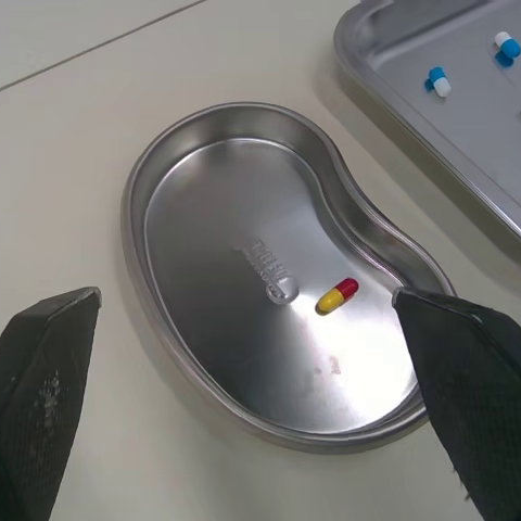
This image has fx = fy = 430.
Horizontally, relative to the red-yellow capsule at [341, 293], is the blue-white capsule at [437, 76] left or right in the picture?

right

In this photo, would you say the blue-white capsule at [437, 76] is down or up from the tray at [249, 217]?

up

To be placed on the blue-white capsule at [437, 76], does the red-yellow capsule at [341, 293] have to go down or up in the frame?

up

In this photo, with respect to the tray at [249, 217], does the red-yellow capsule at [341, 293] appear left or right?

right

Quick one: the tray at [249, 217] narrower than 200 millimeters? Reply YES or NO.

YES.

